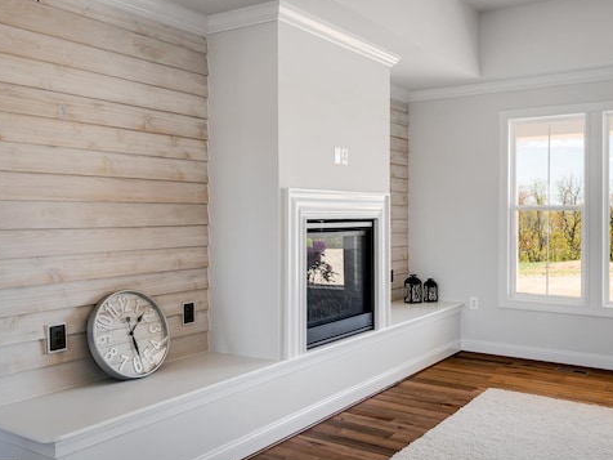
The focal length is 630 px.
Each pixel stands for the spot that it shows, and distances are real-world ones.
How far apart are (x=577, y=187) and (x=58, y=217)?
13.0ft

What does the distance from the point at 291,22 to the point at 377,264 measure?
5.75 ft

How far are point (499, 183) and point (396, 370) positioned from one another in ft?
6.22

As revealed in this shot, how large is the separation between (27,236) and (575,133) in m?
4.15

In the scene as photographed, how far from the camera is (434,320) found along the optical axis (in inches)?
201

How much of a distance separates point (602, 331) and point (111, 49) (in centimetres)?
412

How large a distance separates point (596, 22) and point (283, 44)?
263cm

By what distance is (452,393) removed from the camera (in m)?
4.27

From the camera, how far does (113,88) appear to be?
10.6 ft

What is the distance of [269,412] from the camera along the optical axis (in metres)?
3.40

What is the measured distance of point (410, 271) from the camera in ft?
19.3

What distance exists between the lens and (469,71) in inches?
197

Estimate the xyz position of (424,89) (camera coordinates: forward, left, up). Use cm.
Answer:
(566, -108, 129)

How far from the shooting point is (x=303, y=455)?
10.6 ft

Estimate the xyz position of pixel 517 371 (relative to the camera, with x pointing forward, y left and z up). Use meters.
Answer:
(4.82, -1.64, -1.10)

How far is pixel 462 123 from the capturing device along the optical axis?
5.51 m

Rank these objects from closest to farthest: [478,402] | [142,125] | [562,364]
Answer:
[142,125]
[478,402]
[562,364]

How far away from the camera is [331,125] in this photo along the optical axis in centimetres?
390

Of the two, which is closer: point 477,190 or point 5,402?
point 5,402

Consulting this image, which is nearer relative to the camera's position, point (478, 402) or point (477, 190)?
point (478, 402)

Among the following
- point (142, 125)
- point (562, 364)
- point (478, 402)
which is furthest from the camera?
point (562, 364)

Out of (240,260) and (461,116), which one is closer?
(240,260)

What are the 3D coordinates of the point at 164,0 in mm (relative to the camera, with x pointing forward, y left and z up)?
(3399, 766, 1238)
